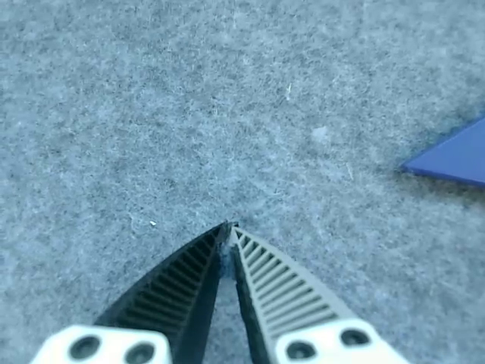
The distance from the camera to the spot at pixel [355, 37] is 5.6 inches.
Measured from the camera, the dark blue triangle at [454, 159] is 4.8 inches away.
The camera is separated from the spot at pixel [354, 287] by 5.1 inches.
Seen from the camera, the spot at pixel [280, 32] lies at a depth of 5.9 inches.
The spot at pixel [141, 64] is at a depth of 6.3 inches.
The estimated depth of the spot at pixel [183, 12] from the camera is 6.3 inches.
